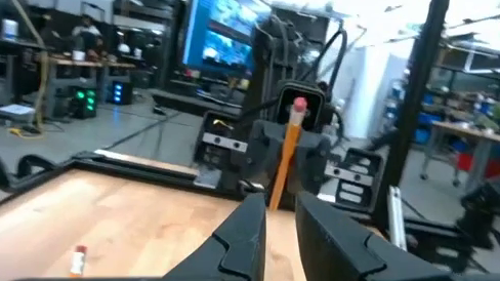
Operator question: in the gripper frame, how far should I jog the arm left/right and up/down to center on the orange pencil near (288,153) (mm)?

Right 22 millimetres / down 39 millimetres

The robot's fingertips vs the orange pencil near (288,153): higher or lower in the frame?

Lower

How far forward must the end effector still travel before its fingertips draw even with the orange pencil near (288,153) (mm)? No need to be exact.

Roughly 145 millimetres

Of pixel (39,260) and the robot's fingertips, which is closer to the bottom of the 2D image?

Pixel (39,260)

